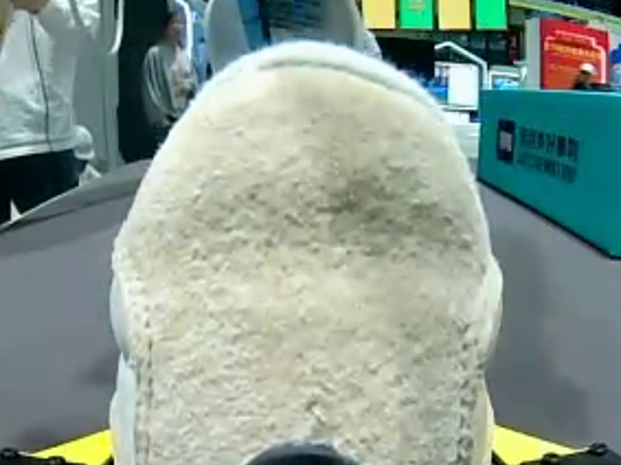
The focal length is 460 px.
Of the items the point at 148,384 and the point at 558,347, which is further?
the point at 558,347

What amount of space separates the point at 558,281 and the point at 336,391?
0.288m

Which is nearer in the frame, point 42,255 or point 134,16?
point 42,255

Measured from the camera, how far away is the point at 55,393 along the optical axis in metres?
0.176

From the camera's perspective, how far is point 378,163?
0.073 meters

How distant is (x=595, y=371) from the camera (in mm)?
187

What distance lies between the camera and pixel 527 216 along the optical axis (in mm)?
469

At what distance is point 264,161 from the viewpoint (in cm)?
7.2

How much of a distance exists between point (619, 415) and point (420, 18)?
7.279 meters

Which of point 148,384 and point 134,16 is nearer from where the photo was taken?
point 148,384

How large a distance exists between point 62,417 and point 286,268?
15.0 centimetres

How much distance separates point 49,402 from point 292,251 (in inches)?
6.44

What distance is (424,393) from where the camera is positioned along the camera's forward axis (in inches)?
2.60

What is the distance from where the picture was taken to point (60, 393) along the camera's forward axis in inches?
6.92

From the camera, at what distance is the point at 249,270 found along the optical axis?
0.229 feet

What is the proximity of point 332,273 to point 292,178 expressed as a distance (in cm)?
1.6

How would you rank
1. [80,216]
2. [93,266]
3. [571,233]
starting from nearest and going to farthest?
[93,266] → [571,233] → [80,216]

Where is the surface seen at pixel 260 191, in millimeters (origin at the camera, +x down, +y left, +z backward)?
(-6, 8, -71)

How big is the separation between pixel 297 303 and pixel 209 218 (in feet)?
0.062

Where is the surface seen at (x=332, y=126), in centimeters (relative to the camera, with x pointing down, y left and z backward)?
(-1.7, -0.4, -7.4)

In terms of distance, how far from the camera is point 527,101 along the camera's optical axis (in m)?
0.495

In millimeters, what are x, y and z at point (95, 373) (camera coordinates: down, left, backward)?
(65, 100, -193)

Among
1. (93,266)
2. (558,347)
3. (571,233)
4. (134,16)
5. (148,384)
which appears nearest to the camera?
(148,384)
